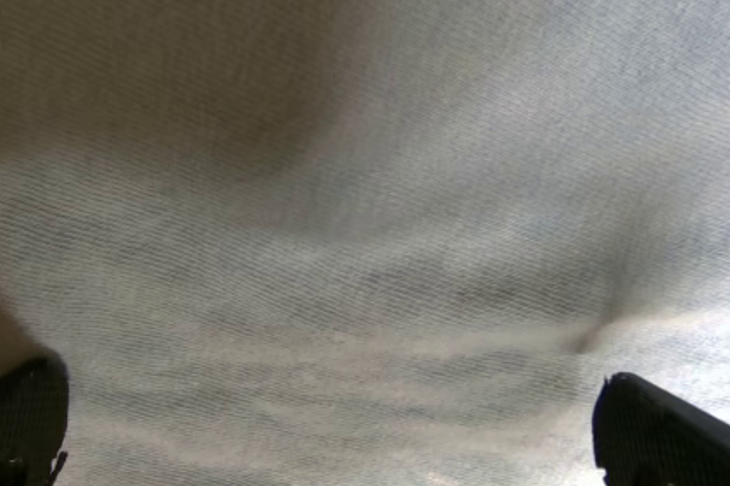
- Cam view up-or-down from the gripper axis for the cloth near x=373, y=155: up
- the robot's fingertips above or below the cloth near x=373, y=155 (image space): below
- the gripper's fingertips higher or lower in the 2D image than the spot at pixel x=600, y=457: higher
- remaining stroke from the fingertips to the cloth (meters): 0.005
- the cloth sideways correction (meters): 0.007 right
